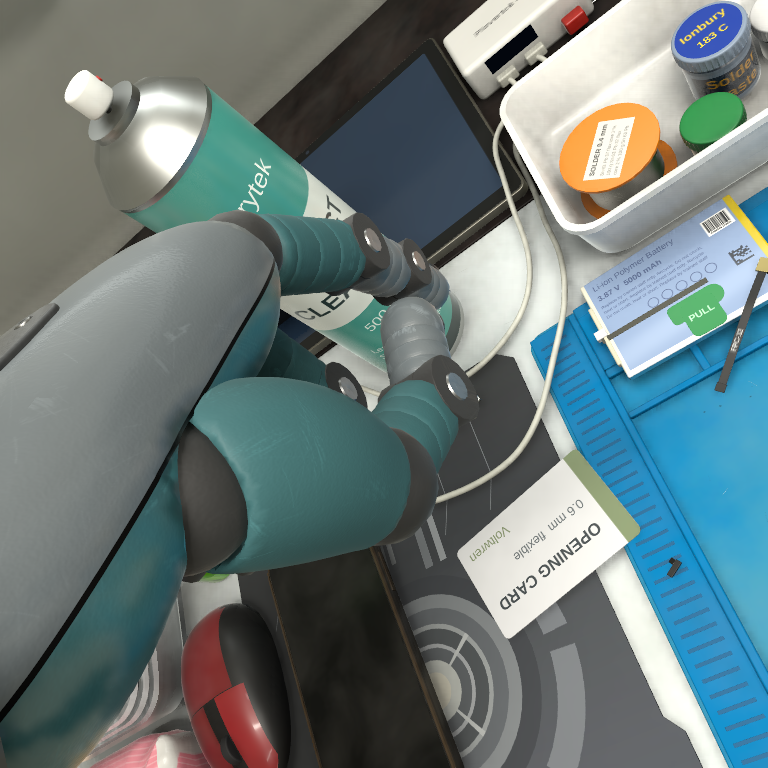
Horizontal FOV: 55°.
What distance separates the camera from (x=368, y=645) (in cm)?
39.4

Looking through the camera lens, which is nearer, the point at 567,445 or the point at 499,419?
the point at 567,445

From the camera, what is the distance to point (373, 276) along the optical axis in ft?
0.61

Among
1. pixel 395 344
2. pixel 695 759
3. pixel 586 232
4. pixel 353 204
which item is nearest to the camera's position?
pixel 395 344

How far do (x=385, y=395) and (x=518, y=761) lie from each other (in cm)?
25.5

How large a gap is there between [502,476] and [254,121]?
448 mm

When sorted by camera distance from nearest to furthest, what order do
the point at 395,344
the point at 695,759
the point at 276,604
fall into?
the point at 395,344, the point at 695,759, the point at 276,604

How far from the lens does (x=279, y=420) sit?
0.10m

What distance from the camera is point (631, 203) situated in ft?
1.17

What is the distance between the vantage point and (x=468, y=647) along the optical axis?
1.223 feet

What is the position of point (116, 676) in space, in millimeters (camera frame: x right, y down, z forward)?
(-29, 32, 80)

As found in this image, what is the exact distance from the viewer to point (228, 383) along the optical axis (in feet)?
0.35

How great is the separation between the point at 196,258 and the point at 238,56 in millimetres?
580

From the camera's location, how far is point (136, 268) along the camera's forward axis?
0.11m

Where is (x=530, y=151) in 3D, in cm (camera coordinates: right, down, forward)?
(8.3, -13.2, 41.7)

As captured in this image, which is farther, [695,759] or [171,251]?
[695,759]

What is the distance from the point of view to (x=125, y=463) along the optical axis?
0.09 meters

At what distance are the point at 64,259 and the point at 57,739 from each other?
2.459 feet

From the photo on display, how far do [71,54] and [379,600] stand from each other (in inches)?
19.47

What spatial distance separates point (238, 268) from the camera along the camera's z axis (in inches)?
4.81

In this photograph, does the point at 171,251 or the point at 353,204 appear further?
the point at 353,204

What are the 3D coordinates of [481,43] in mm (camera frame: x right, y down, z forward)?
(64, -224, 485)

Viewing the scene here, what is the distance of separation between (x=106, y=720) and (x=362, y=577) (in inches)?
13.31
